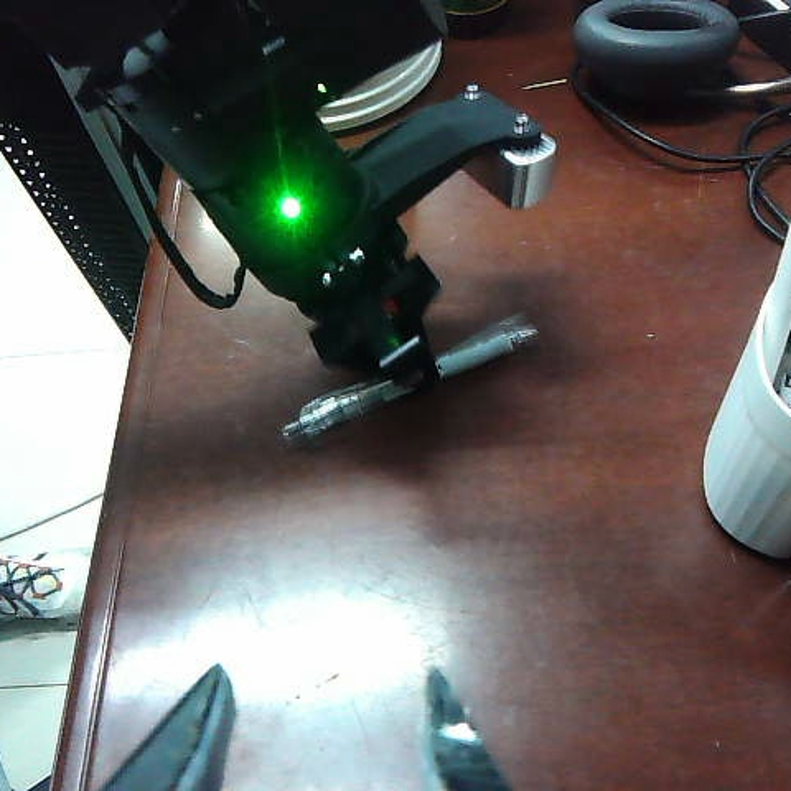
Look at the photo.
Q: Should you shift left or right to be lined up with the pen holder at (775,470)? Reply in plain English.
A: My answer: right.
Q: How far forward is the pen holder at (775,470), measured from the fingertips along where the gripper points, in centimeters? Reply in plain English.
A: 16.5 cm more.
